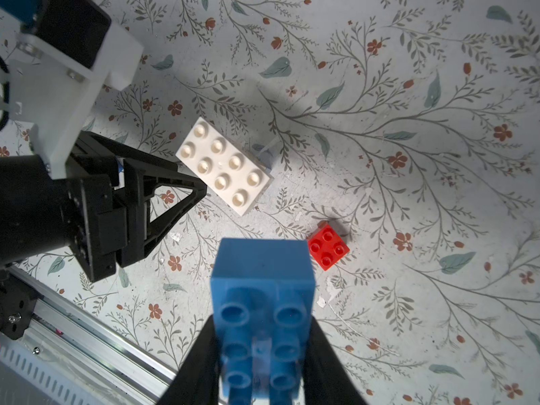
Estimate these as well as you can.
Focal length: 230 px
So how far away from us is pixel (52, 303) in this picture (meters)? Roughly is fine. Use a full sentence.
The estimated depth of pixel (52, 303) from the camera is 0.30 meters.
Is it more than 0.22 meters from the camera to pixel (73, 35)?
No
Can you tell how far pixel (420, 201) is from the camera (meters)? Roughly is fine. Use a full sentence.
Seen from the camera, pixel (420, 201) lies at a depth of 0.23 meters.
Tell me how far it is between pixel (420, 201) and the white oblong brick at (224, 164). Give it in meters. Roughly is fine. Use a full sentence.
Measured in 3D, the distance from pixel (420, 201) to the white oblong brick at (224, 164) is 0.20 meters.
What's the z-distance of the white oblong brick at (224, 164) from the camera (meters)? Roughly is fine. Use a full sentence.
The range from the camera to the white oblong brick at (224, 164) is 0.15 meters.
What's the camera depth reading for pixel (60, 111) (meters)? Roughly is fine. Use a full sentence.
Seen from the camera, pixel (60, 111) lies at a depth of 0.12 meters.
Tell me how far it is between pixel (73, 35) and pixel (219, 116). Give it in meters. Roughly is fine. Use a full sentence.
Pixel (73, 35) and pixel (219, 116) are 0.15 meters apart.
